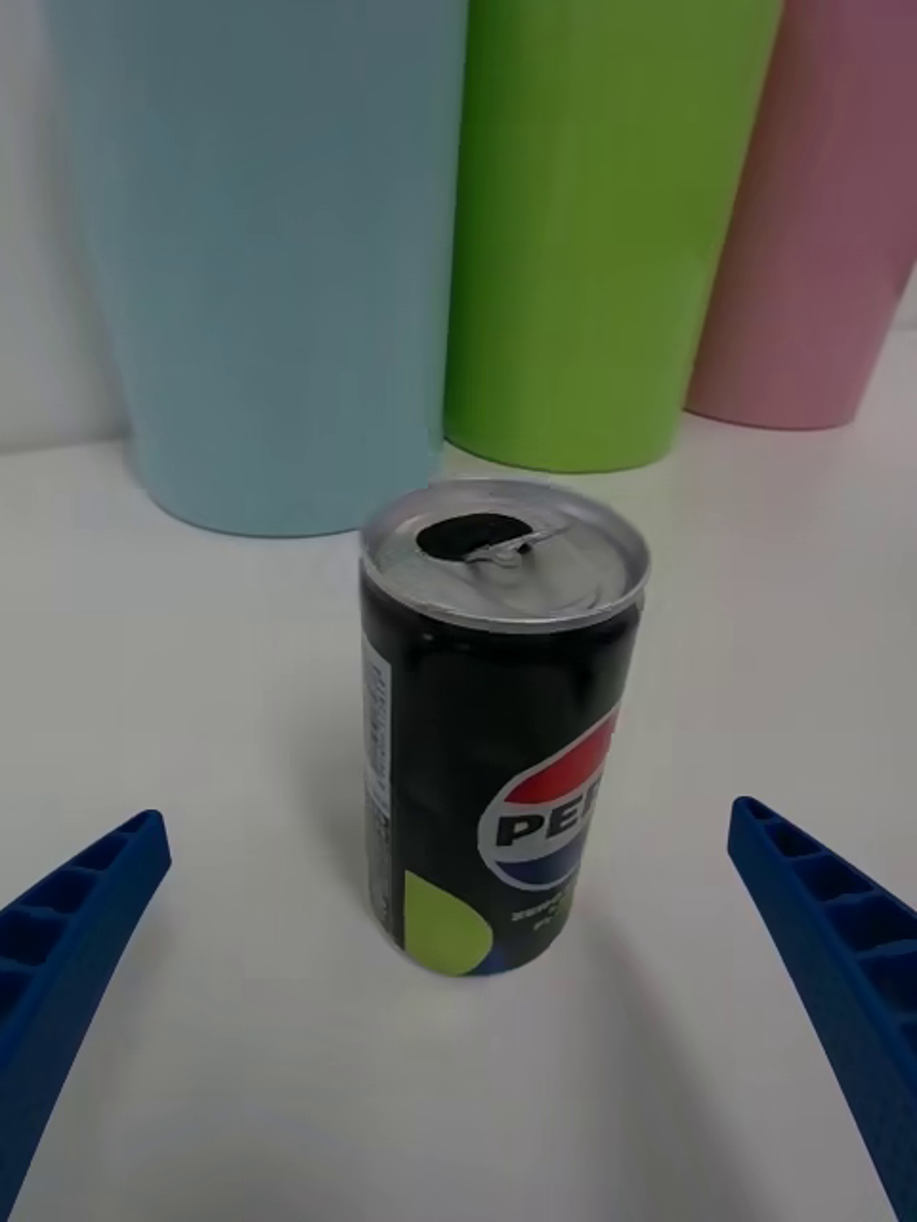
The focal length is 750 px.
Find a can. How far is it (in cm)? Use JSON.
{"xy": [497, 655], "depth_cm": 11.9}
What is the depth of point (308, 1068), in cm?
15.4
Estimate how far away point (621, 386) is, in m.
0.382
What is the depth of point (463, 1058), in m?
0.157
